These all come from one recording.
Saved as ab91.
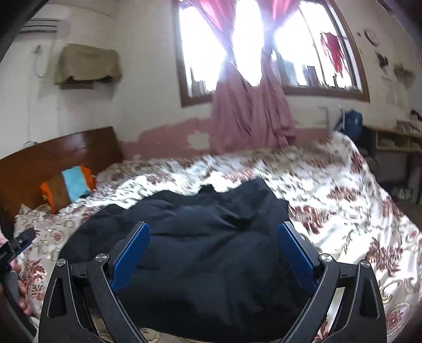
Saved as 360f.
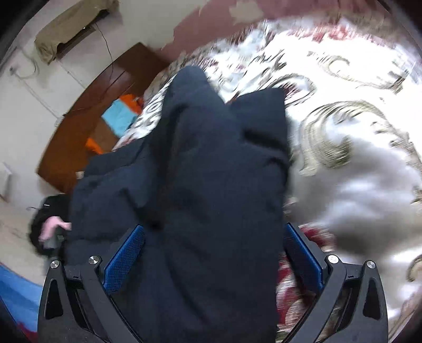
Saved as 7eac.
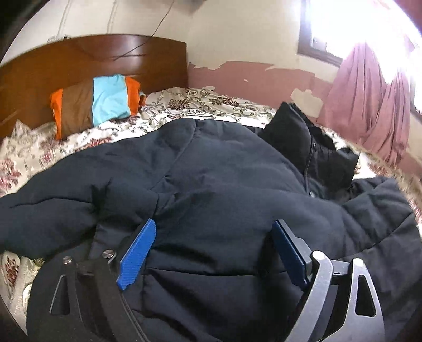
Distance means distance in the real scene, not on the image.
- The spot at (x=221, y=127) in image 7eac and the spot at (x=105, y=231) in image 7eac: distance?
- 204 mm
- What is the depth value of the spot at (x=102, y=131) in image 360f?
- 893 mm
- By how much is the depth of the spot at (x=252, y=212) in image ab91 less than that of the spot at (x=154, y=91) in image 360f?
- 804 mm
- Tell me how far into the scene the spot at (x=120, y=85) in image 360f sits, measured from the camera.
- 1031 mm
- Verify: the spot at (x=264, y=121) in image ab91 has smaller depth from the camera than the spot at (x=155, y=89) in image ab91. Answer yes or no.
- yes
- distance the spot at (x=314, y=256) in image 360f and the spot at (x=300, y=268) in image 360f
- 15 mm
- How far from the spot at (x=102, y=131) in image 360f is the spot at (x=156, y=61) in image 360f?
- 862 mm
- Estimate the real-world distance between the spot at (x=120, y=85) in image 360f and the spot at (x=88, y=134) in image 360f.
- 483 mm
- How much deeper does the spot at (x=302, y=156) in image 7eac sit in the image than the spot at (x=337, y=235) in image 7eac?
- 118 mm
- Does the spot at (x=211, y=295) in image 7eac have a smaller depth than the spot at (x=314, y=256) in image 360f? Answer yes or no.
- no
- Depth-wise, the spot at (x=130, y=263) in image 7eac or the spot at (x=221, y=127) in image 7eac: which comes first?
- the spot at (x=130, y=263) in image 7eac
